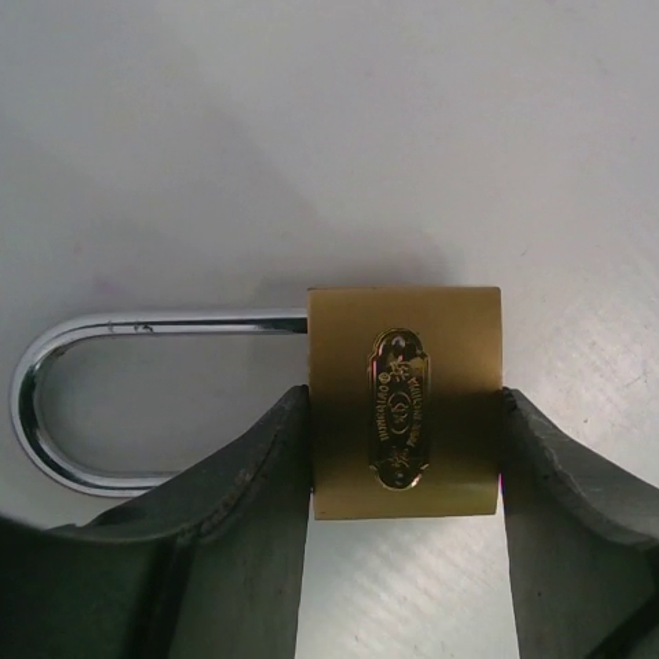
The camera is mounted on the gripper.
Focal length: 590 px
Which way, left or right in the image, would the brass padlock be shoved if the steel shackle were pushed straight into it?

right

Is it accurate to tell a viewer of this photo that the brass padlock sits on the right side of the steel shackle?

yes

